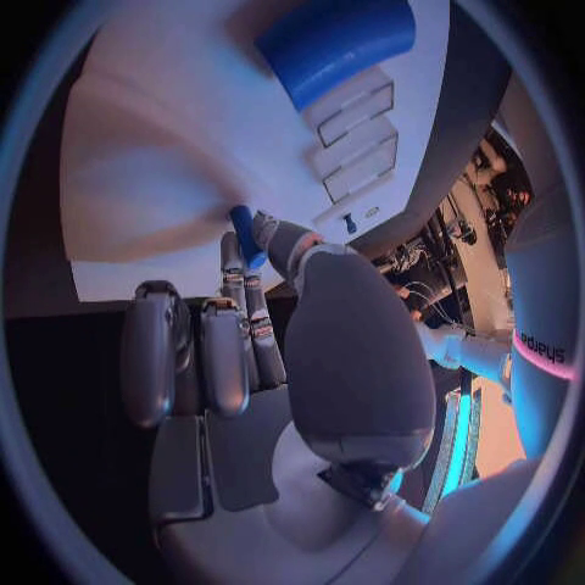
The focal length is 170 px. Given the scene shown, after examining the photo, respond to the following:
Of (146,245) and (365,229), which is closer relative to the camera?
(146,245)

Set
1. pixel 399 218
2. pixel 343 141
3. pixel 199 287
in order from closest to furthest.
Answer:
pixel 343 141
pixel 199 287
pixel 399 218

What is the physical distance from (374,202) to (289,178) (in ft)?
0.48

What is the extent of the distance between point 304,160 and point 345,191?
0.155 feet

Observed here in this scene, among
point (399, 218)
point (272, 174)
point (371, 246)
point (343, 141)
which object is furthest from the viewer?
point (371, 246)

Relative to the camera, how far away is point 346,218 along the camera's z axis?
209 millimetres

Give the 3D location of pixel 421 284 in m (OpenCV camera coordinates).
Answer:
(1.218, -0.054, 1.230)

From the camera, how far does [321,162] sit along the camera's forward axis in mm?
117

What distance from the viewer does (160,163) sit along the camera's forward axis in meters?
0.07

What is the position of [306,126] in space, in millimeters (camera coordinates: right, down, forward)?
(12, -89, 88)

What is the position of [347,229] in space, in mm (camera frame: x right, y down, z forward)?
(79, -67, 207)

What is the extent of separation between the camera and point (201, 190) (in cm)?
10.2

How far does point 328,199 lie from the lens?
0.564 ft

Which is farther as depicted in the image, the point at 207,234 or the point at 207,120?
the point at 207,234

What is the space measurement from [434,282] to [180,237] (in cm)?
172.1

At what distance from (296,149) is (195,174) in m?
0.07

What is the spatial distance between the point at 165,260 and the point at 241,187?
0.350 feet

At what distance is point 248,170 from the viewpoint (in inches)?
4.13

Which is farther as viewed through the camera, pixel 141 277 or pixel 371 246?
pixel 371 246

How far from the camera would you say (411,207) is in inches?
11.11

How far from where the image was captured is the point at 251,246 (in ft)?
0.39

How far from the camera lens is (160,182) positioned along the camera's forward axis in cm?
7.8

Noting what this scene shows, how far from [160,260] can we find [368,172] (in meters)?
0.21
